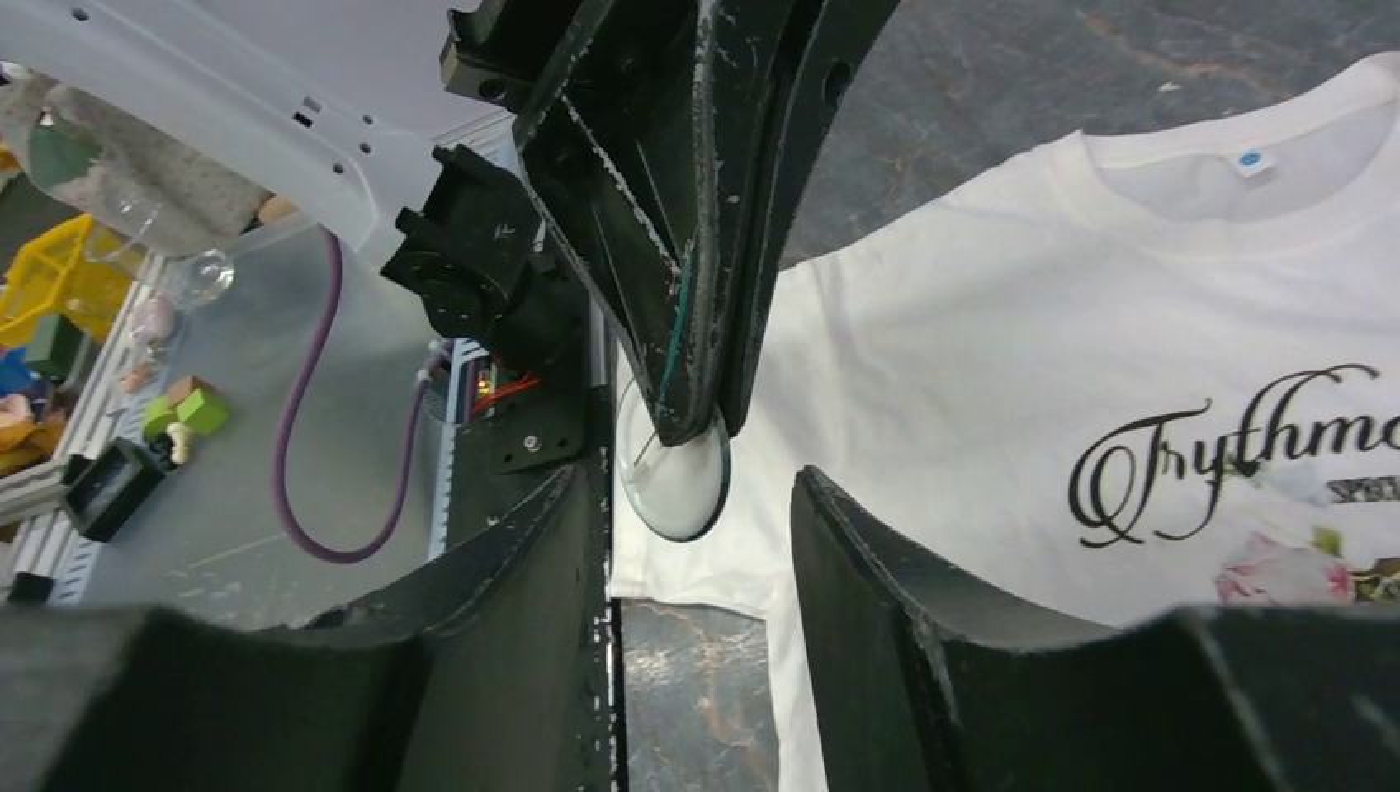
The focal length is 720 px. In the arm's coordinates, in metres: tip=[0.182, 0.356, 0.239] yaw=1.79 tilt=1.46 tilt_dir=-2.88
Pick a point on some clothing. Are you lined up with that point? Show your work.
Clothing: at (1082, 370)
Going straight down, the gripper lands at: (704, 497)
Offset right in the image: about 0.134 m
Offset up in the image: about 0.141 m
Image right, in the arm's axes = (cos(yaw), sin(yaw)) = (cos(1.79), sin(1.79)) = (-0.217, 0.976)
Image up, in the arm's axes = (-sin(yaw), cos(yaw)) = (-0.976, -0.217)
Move = offset right * image right + offset up * image up = 0.134 * (-0.217, 0.976) + 0.141 * (-0.976, -0.217) = (-0.167, 0.100) m
Goal = tip + move = (0.182, 0.356) + (-0.167, 0.100) = (0.015, 0.456) m
Distance to move = sqrt((-0.167)^2 + 0.100^2) = 0.195 m
Lined up (within 0.02 m)? 0.195 >= 0.02, so no
